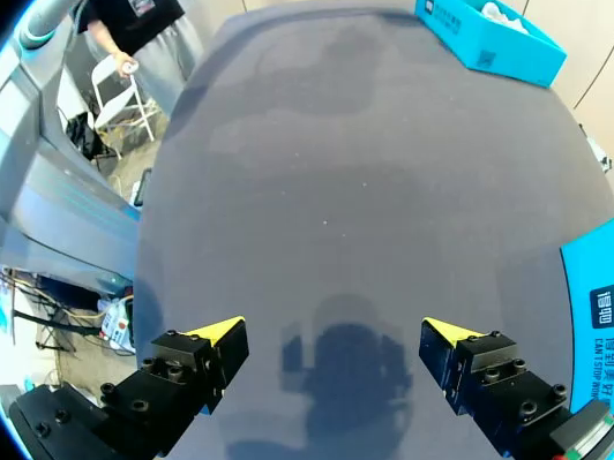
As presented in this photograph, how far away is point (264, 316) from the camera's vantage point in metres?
0.255

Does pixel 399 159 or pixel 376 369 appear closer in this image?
pixel 376 369

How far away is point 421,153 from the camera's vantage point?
0.293 meters

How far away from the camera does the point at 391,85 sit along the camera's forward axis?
1.147 ft

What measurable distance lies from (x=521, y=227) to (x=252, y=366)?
38.4cm

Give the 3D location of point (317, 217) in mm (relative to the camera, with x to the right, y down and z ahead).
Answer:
(13, -15, 285)

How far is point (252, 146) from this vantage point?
34.2 centimetres

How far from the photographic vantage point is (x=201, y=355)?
0.224 feet

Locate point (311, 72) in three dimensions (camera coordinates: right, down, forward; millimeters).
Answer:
(-1, -300, 392)

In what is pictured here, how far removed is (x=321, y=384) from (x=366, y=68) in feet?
1.654

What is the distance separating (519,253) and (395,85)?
0.334 metres

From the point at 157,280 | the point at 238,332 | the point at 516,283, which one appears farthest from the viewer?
the point at 157,280

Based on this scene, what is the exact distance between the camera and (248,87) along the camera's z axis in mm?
403

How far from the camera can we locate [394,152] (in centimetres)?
30.0

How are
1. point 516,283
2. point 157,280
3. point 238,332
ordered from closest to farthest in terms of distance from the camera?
point 238,332, point 516,283, point 157,280

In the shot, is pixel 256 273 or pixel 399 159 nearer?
pixel 256 273

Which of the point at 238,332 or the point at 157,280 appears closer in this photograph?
the point at 238,332

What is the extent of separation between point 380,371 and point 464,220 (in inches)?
8.03

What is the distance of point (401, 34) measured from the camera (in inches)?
16.69

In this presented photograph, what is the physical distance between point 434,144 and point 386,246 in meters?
0.171

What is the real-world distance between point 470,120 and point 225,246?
1.370 feet

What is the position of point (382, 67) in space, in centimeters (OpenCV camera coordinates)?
(13.5, -31.4, 37.2)

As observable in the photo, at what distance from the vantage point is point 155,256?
0.307 metres
